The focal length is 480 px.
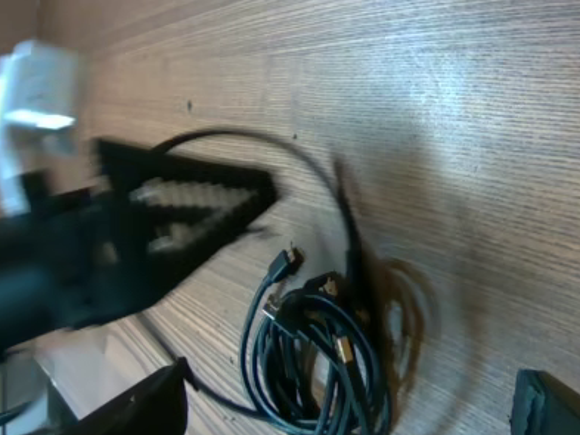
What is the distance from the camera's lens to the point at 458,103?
238mm

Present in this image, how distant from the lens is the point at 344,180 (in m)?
0.30

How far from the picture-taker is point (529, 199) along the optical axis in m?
0.21

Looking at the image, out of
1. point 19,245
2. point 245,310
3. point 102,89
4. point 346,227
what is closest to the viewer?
point 19,245

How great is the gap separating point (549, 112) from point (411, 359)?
0.501ft

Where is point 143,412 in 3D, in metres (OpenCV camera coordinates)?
(-0.023, 0.031, 0.080)

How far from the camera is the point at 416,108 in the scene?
25.8 centimetres

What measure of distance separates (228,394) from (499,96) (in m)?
0.33

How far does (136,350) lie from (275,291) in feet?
0.93

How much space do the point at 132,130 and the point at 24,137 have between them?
1.119 feet

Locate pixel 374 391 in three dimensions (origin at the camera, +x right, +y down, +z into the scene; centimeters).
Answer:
(4.8, 10.0, 26.9)

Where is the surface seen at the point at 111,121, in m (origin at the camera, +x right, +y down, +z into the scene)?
(-0.209, -0.114, 0.603)

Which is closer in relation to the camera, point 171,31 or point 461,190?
point 461,190

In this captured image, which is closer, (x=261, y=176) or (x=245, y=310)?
(x=261, y=176)

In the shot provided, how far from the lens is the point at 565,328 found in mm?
199

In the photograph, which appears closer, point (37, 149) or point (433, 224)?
point (37, 149)

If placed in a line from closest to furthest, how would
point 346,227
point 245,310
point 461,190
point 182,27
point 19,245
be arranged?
1. point 19,245
2. point 461,190
3. point 346,227
4. point 245,310
5. point 182,27

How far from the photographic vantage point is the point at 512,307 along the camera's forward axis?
0.717 feet

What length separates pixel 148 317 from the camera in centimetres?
54.5

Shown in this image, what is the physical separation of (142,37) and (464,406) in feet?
1.55

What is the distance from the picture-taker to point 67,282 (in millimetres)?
197

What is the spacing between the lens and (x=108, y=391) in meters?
0.65

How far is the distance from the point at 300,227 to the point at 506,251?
6.04 inches
